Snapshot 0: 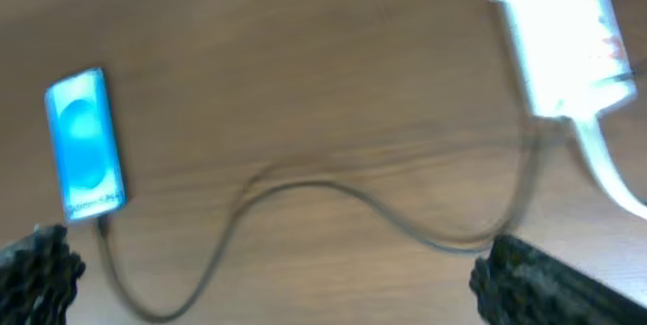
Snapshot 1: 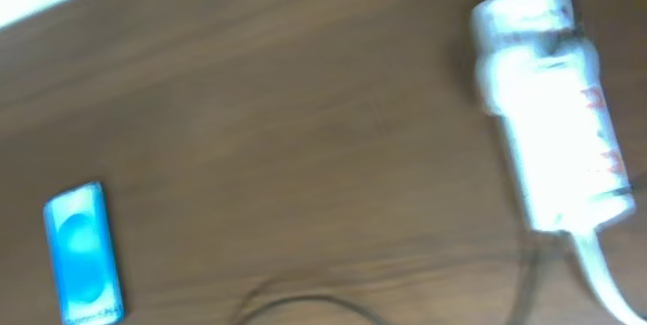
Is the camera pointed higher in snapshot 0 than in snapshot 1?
no
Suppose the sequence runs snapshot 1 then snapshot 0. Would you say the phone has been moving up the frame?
yes
